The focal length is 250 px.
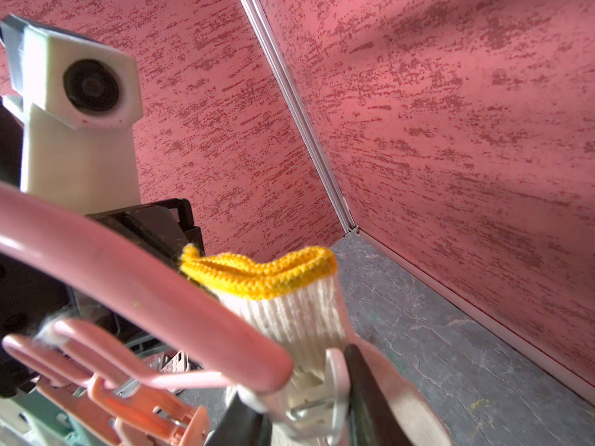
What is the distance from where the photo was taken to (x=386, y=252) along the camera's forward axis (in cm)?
69.8

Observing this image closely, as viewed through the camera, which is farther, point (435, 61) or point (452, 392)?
point (452, 392)

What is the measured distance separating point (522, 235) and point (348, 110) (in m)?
0.35

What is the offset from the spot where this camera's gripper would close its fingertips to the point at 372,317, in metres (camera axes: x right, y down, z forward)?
(0.168, 0.153, 0.471)

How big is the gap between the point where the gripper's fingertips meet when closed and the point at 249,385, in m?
0.04

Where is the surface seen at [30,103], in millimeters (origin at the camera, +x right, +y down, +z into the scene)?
(-106, -44, 104)

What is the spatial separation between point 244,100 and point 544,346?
78.6cm

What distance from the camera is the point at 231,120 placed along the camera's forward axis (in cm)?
68.7

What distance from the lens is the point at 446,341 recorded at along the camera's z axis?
454 mm

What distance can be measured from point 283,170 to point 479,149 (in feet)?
1.85

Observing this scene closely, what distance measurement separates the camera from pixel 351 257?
2.491ft

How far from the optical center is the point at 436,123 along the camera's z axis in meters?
0.32

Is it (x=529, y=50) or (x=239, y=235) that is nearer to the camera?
(x=529, y=50)

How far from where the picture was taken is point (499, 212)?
308 mm

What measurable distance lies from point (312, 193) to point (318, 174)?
6.0cm

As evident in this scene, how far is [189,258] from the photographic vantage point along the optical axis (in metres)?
0.10

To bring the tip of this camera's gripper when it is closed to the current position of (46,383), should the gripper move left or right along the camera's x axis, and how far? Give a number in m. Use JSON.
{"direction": "left", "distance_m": 0.120}

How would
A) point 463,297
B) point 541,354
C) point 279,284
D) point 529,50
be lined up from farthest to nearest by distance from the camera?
point 463,297, point 541,354, point 529,50, point 279,284

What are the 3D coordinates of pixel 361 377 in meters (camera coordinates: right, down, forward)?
(0.019, 0.043, 0.075)

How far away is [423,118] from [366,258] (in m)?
0.45

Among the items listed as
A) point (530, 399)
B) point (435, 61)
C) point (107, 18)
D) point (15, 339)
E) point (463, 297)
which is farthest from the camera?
point (107, 18)

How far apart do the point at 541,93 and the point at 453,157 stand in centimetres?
12.5

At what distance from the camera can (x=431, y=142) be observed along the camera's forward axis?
1.132ft

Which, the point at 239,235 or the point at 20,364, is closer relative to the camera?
the point at 20,364

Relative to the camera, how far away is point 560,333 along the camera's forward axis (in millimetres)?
330

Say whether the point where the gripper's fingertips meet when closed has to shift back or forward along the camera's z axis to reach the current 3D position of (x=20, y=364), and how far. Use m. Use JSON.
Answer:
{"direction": "forward", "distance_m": 0.021}

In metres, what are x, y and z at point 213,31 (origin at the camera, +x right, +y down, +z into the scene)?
(-0.204, -0.437, 0.613)
